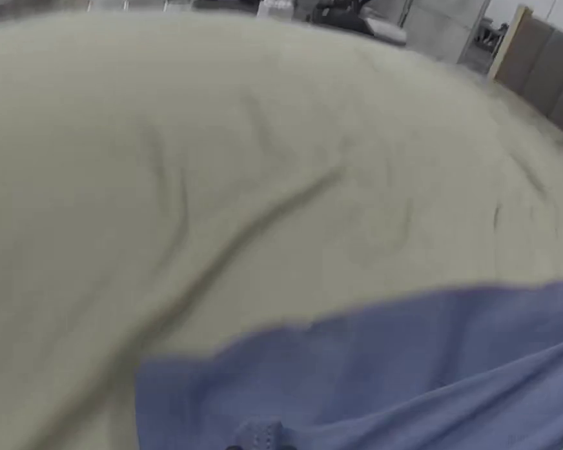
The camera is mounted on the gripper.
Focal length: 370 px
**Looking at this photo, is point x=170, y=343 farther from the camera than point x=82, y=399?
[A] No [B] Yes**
B

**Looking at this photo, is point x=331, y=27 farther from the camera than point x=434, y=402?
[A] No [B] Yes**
B

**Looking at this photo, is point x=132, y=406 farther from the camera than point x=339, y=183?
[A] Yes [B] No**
B

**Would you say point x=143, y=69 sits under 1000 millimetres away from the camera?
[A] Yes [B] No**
A

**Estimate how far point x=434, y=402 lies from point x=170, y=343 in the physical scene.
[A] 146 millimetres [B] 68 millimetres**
A

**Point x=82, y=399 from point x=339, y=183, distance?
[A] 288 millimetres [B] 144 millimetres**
A

